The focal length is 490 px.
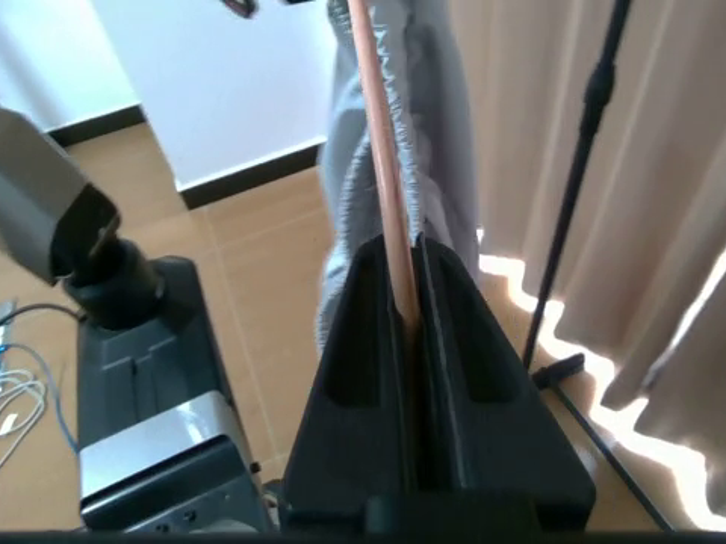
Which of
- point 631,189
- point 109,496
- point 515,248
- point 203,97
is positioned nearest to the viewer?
point 109,496

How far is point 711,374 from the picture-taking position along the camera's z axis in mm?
816

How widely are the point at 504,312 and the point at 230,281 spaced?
917mm

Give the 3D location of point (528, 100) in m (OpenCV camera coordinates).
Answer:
(0.309, -0.319, 0.908)

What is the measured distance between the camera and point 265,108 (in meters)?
1.867

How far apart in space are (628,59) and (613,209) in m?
0.249

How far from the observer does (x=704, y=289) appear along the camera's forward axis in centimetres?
75.5

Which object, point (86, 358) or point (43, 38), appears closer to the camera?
point (86, 358)

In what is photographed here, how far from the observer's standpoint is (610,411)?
111.0cm

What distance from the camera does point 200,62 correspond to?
1684 mm

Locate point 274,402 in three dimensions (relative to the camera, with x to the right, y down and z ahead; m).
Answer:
(-0.243, 0.363, 1.357)

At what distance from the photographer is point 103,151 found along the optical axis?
2.488m

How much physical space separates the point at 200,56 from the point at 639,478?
175.3 centimetres

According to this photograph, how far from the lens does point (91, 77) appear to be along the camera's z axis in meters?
2.362

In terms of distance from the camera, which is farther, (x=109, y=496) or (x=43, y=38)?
(x=43, y=38)

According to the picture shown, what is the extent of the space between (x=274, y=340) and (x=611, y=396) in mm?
924

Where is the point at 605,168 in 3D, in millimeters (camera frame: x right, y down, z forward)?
(425, -181, 849)

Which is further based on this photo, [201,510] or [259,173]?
[259,173]

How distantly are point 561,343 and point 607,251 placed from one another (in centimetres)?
37.1

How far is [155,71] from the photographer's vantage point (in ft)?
5.452

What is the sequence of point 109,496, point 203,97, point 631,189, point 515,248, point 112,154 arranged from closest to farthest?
point 109,496
point 631,189
point 515,248
point 203,97
point 112,154

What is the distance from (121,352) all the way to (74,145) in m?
2.509

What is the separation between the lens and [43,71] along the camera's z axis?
2276mm
